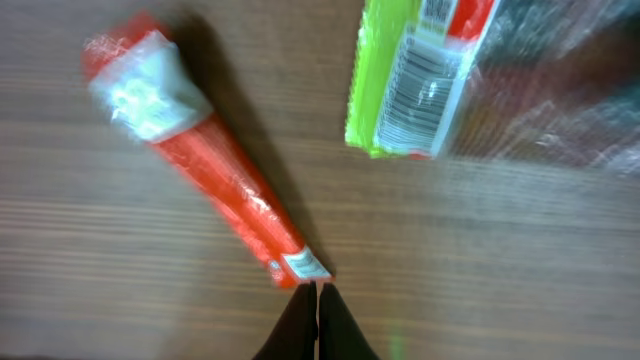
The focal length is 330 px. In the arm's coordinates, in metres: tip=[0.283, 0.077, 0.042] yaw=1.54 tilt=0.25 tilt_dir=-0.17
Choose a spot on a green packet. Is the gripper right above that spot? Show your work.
Green packet: at (421, 36)
Going straight down, the gripper lands at: (322, 179)
Error right in the picture ≈ 0.027 m
Error up in the picture ≈ 0.063 m
Picture right, in the arm's axes = (cos(yaw), sin(yaw)) = (cos(1.54), sin(1.54)) = (0.031, 1.000)
Picture up, in the arm's axes = (-sin(yaw), cos(yaw)) = (-1.000, 0.031)
Move = error right × picture right + error up × picture up = 0.027 × (0.031, 1.000) + 0.063 × (-1.000, 0.031) = (-0.062, 0.029) m
Goal = tip + move = (0.283, 0.077) + (-0.062, 0.029) = (0.221, 0.106) m
Distance to move = √((-0.062)² + 0.029²) = 0.068 m
Lined up (within 0.02 m)? 0.068 ≥ 0.02, so no
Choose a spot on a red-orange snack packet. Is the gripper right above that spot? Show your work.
Red-orange snack packet: at (156, 103)
Going straight down, the gripper lands at: (322, 179)
Error right in the picture ≈ -0.052 m
Error up in the picture ≈ 0.041 m
Picture right, in the arm's axes = (cos(yaw), sin(yaw)) = (cos(1.54), sin(1.54)) = (0.031, 1.000)
Picture up, in the arm's axes = (-sin(yaw), cos(yaw)) = (-1.000, 0.031)
Move = error right × picture right + error up × picture up = -0.052 × (0.031, 1.000) + 0.041 × (-1.000, 0.031) = (-0.043, -0.051) m
Goal = tip + move = (0.283, 0.077) + (-0.043, -0.051) = (0.240, 0.026) m
Distance to move = √((-0.043)² + (-0.051)²) = 0.067 m
Lined up (within 0.02 m)? 0.067 ≥ 0.02, so no
